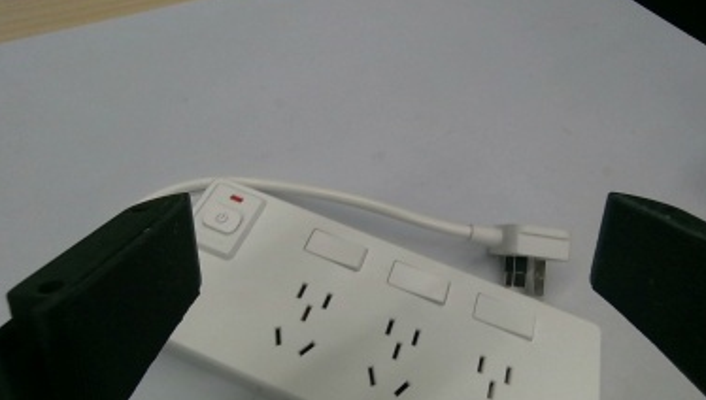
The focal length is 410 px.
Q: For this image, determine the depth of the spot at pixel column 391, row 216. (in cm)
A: 22.4 centimetres
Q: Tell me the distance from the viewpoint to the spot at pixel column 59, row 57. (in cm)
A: 30.0 centimetres
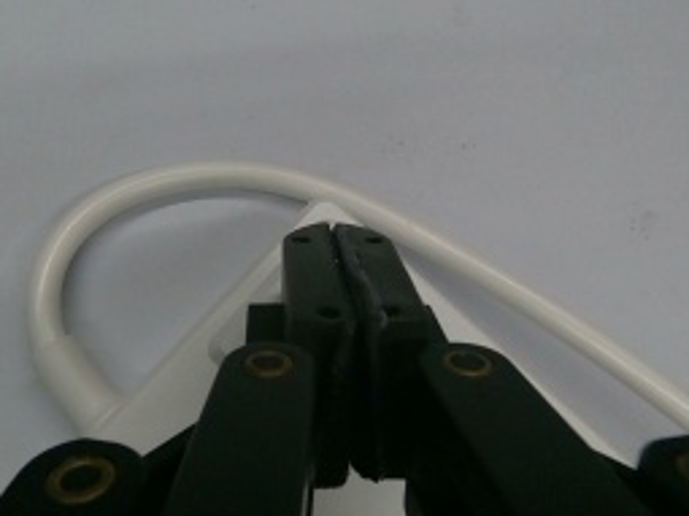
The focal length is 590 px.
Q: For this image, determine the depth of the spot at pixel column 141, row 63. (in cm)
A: 15.1 centimetres
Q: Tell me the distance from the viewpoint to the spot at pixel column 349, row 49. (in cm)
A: 17.0 centimetres
